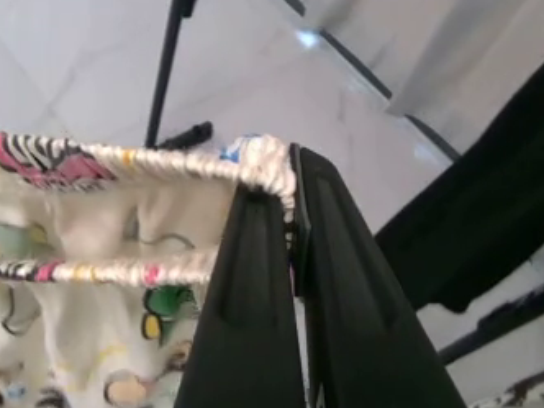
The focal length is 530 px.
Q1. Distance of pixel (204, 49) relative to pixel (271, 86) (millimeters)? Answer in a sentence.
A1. Measured point to point, pixel (271, 86) and pixel (204, 49) are 224 mm apart.

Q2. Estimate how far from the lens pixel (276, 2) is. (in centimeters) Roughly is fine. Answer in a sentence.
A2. In this image, the depth of pixel (276, 2) is roughly 175 cm.

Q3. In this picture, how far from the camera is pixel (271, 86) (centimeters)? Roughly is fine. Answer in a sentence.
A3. From where the picture was taken, pixel (271, 86) is about 153 cm away.

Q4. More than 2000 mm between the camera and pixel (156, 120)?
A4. no

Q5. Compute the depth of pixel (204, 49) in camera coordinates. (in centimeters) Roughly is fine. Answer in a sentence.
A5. Seen from the camera, pixel (204, 49) lies at a depth of 153 cm.

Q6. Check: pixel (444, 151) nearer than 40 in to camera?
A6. no

